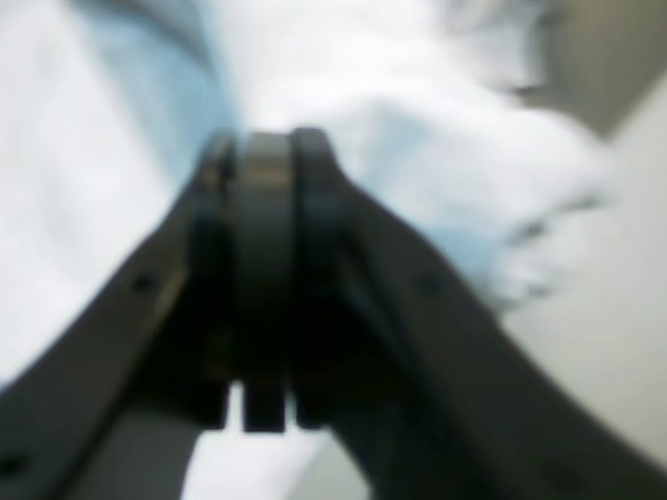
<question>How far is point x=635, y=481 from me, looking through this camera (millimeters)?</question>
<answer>approximately 59mm</answer>
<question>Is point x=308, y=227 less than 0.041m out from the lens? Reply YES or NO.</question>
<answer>NO</answer>
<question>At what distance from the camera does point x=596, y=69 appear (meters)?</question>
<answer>approximately 0.278m</answer>
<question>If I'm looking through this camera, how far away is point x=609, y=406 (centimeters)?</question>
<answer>approximately 24.0cm</answer>
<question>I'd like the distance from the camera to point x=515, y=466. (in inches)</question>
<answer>approximately 2.3in</answer>
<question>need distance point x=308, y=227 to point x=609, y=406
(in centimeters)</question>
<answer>approximately 18.2cm</answer>
